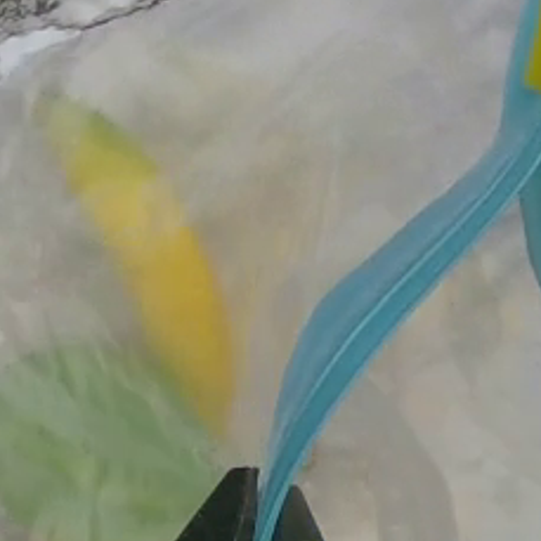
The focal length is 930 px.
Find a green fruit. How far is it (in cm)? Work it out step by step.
Location: (90, 447)
Opposite edges: (6, 508), (180, 395)
Size in pixels = sqrt((180 - 6)^2 + (508 - 395)^2) = 207 px
Actual size: about 8.1 cm
Depth = focal length * actual size / size in pixels = 930 * 8.1 / 207 = 36.4 cm
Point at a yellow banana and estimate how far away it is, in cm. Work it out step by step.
Location: (116, 183)
Opposite edges: (81, 107), (230, 405)
Size in pixels = sqrt((230 - 81)^2 + (405 - 107)^2) = 333 px
Actual size: about 12.8 cm
Depth = focal length * actual size / size in pixels = 930 * 12.8 / 333 = 35.7 cm
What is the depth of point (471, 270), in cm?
39.2
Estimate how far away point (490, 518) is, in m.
0.40
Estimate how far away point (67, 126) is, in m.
0.35
